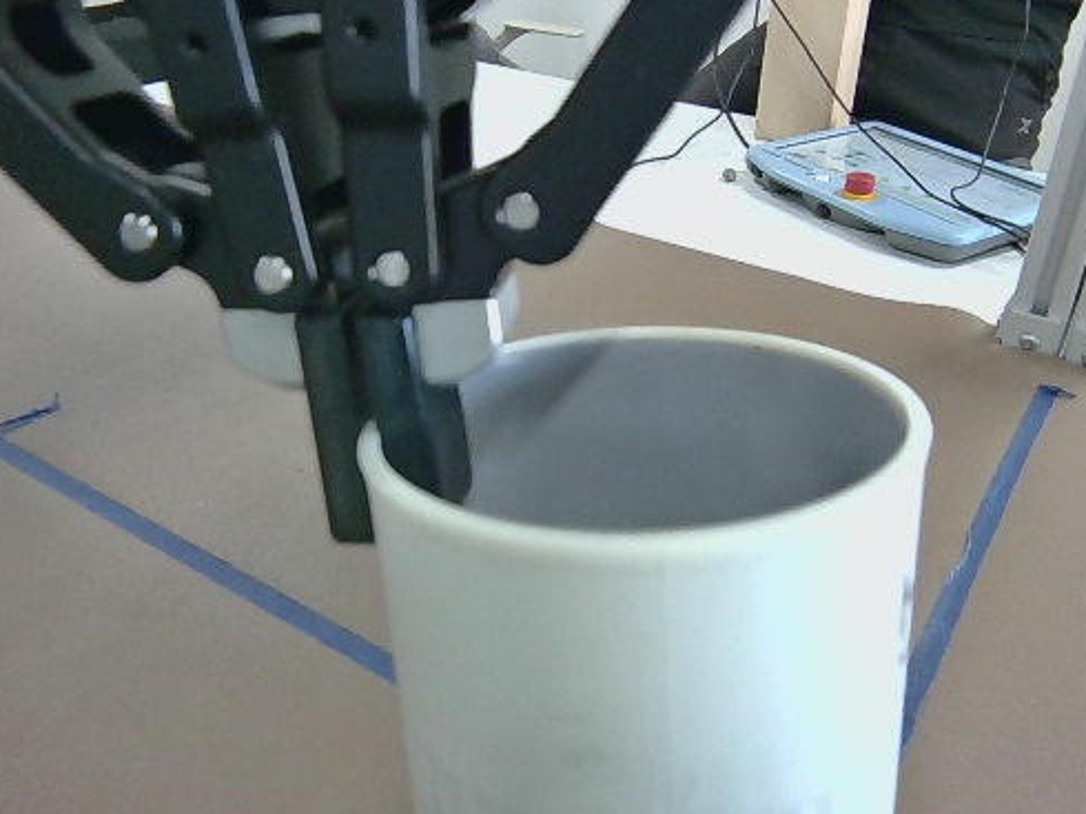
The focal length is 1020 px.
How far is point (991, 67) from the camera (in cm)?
138.9
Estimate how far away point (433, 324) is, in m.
0.136
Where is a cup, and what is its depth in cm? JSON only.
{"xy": [650, 633], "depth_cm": 11.8}
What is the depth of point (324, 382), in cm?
13.8
